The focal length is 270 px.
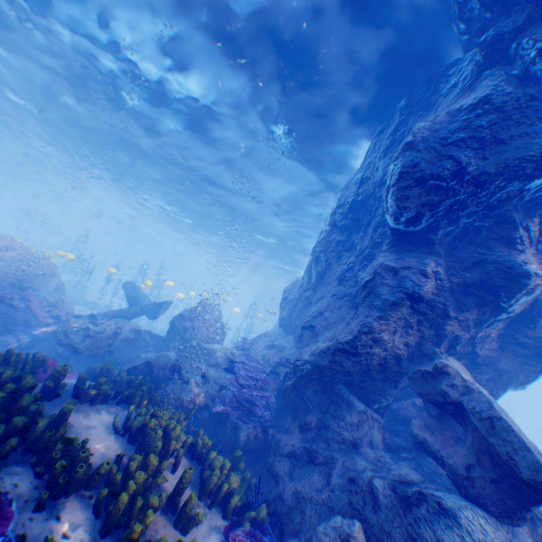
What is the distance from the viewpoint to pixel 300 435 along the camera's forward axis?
688 centimetres

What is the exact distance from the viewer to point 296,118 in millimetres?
10883

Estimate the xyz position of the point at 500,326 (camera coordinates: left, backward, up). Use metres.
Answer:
(-6.20, -7.34, -1.50)

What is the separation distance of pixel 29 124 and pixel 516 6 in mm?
28841

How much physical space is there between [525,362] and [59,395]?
39.5 feet

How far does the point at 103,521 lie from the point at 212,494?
2.11 m

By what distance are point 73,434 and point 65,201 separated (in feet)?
169

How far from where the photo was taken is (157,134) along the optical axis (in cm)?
1561

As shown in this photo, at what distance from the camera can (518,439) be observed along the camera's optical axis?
410cm

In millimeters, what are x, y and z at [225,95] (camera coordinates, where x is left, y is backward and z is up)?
(1850, -11062, 7173)

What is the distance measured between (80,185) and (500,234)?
39.0m

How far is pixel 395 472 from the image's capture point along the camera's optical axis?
5.36 m

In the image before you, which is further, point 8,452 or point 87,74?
point 87,74

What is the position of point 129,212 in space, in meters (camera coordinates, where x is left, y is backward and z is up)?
(18.75, -36.03, 7.71)

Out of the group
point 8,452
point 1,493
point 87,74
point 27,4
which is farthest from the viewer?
point 87,74

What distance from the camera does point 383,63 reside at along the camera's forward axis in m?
7.84

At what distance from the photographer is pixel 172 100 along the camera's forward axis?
41.0 ft

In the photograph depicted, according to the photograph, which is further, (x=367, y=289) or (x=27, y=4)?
(x=27, y=4)

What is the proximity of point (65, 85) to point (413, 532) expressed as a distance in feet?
71.1

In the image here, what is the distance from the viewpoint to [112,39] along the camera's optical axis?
10477 mm

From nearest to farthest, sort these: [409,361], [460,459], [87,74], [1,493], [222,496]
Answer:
1. [1,493]
2. [460,459]
3. [222,496]
4. [409,361]
5. [87,74]

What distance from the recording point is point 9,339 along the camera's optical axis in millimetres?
10859

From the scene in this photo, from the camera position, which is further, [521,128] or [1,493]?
[521,128]
